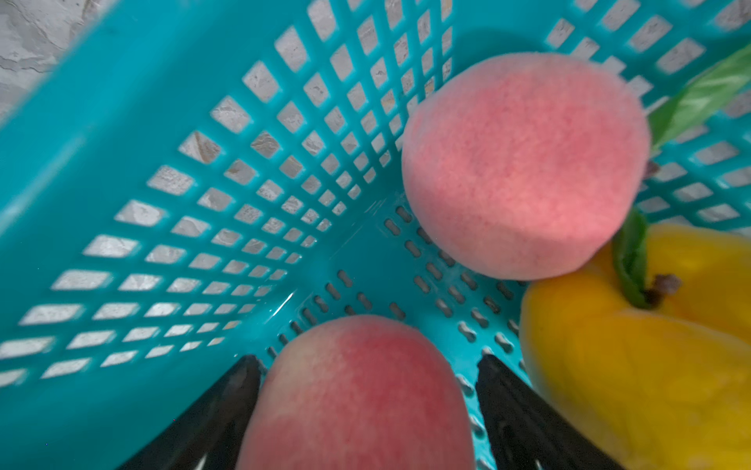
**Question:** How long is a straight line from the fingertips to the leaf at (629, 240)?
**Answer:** The leaf at (629, 240) is 92 mm away.

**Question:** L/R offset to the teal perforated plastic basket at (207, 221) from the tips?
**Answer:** Roughly 49 mm left.

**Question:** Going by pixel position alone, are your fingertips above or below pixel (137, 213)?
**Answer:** The fingertips appear below pixel (137, 213) in the camera image.

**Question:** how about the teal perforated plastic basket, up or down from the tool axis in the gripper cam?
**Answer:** The gripper should go up.

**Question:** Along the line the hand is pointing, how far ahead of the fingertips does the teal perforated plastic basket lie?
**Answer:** Estimated 8 mm.

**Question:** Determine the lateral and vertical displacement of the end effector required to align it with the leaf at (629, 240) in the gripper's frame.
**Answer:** Move 79 mm right and 48 mm up.

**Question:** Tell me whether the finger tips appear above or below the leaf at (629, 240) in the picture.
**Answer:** The finger tips appear below the leaf at (629, 240) in the picture.

